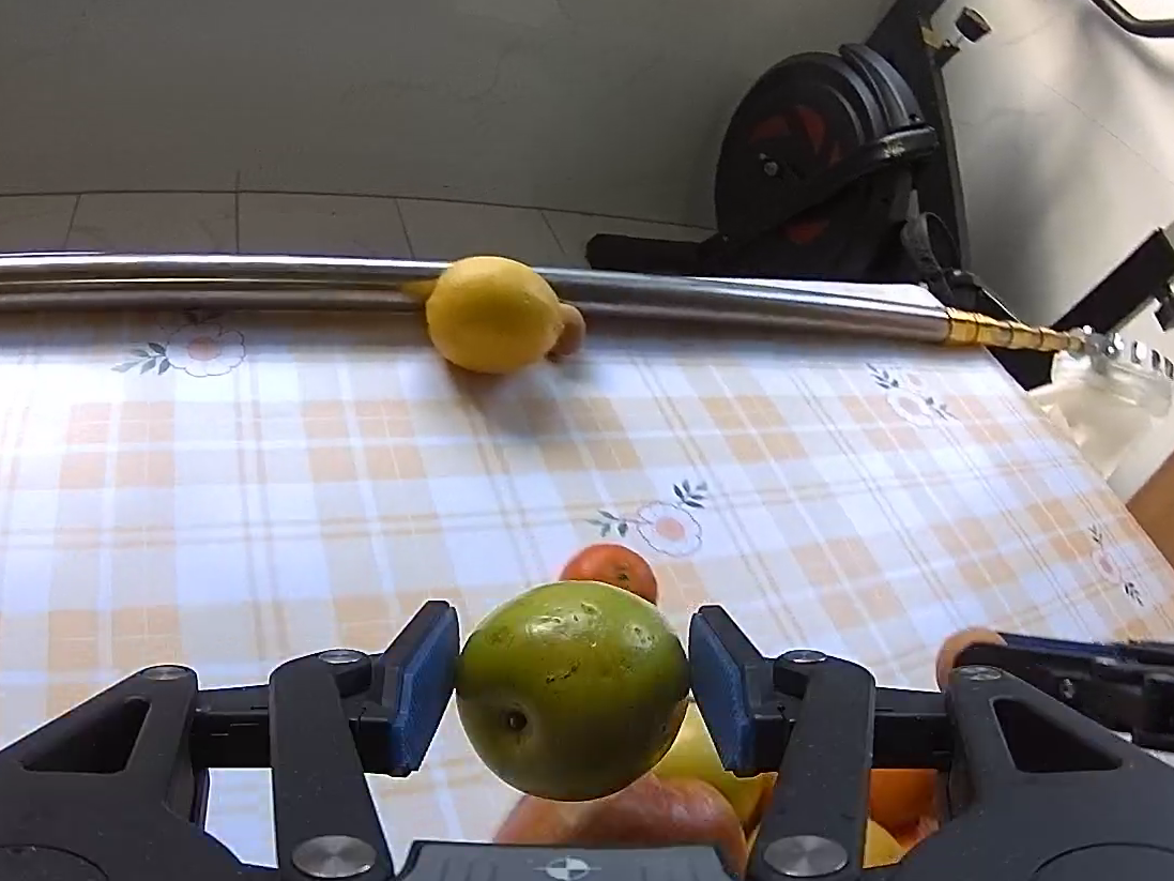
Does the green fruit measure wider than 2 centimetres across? yes
